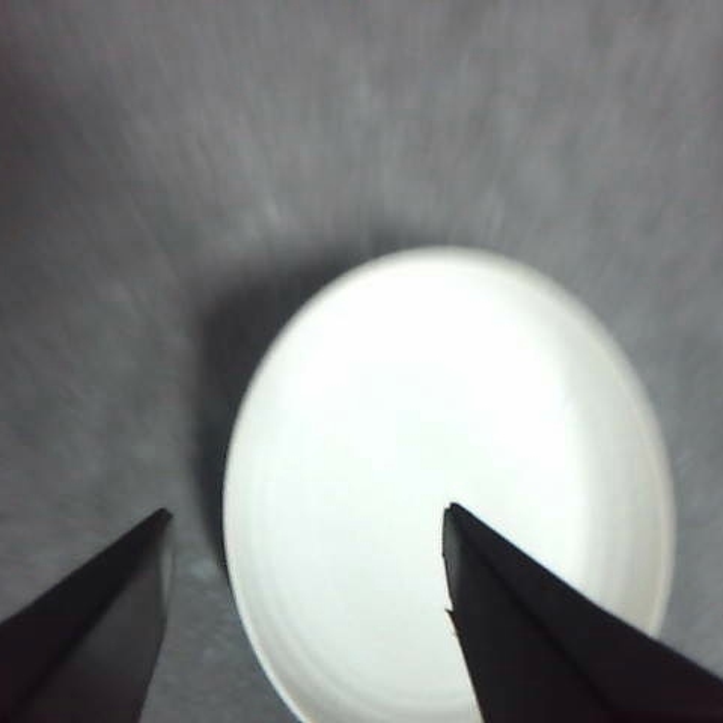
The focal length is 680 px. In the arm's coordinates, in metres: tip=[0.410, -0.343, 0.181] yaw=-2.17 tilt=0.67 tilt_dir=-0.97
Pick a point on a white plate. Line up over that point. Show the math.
White plate: pixel (442, 377)
Where the gripper would land: (203, 536)
Gap right in the image ≈ 0.103 m
Gap up in the image ≈ 0.069 m
Image right, in the arm's axes = (cos(yaw), sin(yaw)) = (cos(-2.17), sin(-2.17)) = (-0.564, -0.826)
Image up, in the arm's axes = (-sin(yaw), cos(yaw)) = (0.826, -0.564)
Move = gap right × image right + gap up × image up = 0.103 × (-0.564, -0.826) + 0.069 × (0.826, -0.564) = (-0.001, -0.124) m
New position = tip + move = (0.410, -0.343) + (-0.001, -0.124) = (0.409, -0.467) m
Length of the move = √((-0.001)² + (-0.124)²) = 0.124 m
Lined up to begin with (within 0.02 m)? 0.124 ≥ 0.02, so no
